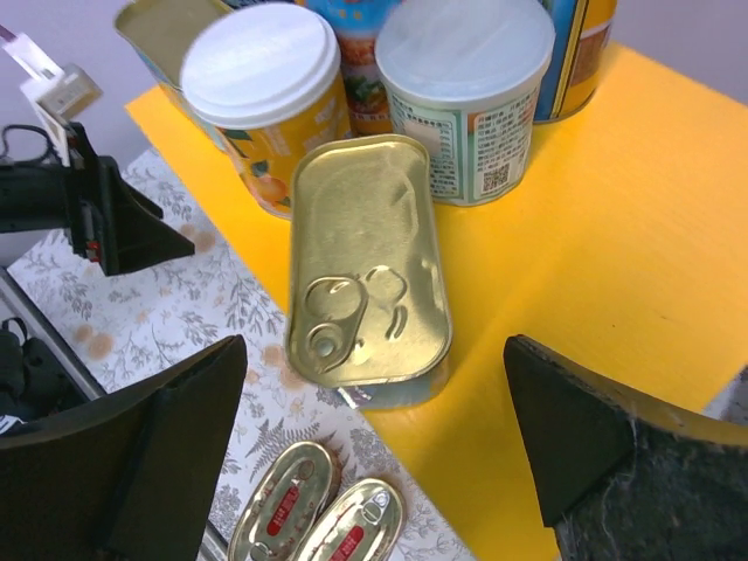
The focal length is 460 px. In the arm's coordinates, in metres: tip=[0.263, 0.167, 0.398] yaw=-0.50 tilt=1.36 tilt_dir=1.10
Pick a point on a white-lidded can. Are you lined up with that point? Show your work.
White-lidded can: pixel (463, 63)
Going straight down, the gripper lands at: (376, 342)
Error right in the picture ≈ 0.037 m
Error up in the picture ≈ 0.098 m
Picture right, in the arm's axes = (cos(yaw), sin(yaw)) = (cos(-0.50), sin(-0.50)) = (0.878, -0.479)
Picture up, in the arm's axes = (-sin(yaw), cos(yaw)) = (0.479, 0.878)
Move = error right × picture right + error up × picture up = 0.037 × (0.878, -0.479) + 0.098 × (0.479, 0.878) = (0.079, 0.068) m
New position = tip + move = (0.263, 0.167) + (0.079, 0.068) = (0.342, 0.235) m
Length of the move = √(0.079² + 0.068²) = 0.104 m
Lined up (within 0.02 m)? 0.104 ≥ 0.02, so no
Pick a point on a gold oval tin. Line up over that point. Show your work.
Gold oval tin: pixel (359, 528)
Going straight down, the gripper lands at: (376, 342)
Error right in the picture ≈ -0.079 m
Error up in the picture ≈ -0.058 m
Picture right, in the arm's axes = (cos(yaw), sin(yaw)) = (cos(-0.50), sin(-0.50)) = (0.878, -0.479)
Picture up, in the arm's axes = (-sin(yaw), cos(yaw)) = (0.479, 0.878)
Move = error right × picture right + error up × picture up = -0.079 × (0.878, -0.479) + (-0.058) × (0.479, 0.878) = (-0.097, -0.013) m
New position = tip + move = (0.263, 0.167) + (-0.097, -0.013) = (0.166, 0.154) m
Length of the move = √((-0.097)² + (-0.013)²) = 0.098 m
Lined up to begin with (within 0.02 m)? 0.098 ≥ 0.02, so no
